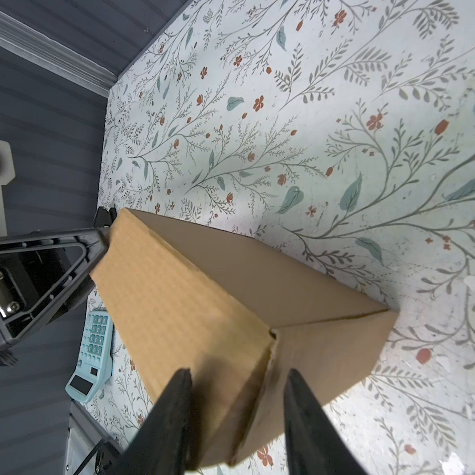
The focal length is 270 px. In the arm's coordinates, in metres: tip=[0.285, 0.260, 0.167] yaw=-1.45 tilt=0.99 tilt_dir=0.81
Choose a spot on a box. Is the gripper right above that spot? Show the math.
Box: at (216, 305)
Spot straight below the gripper: (234, 383)
Gap right in the picture ≈ -0.008 m
Gap up in the picture ≈ 0.025 m
Picture right, in the arm's axes = (cos(yaw), sin(yaw)) = (cos(-1.45), sin(-1.45)) = (0.121, -0.993)
Picture up, in the arm's axes = (-sin(yaw), cos(yaw)) = (0.993, 0.121)
Move = gap right × picture right + gap up × picture up = -0.008 × (0.121, -0.993) + 0.025 × (0.993, 0.121) = (0.024, 0.011) m
New position = tip + move = (0.285, 0.260) + (0.024, 0.011) = (0.309, 0.271) m
Distance to move = √(0.024² + 0.011²) = 0.026 m
Lined up (within 0.02 m)? 0.026 ≥ 0.02, so no
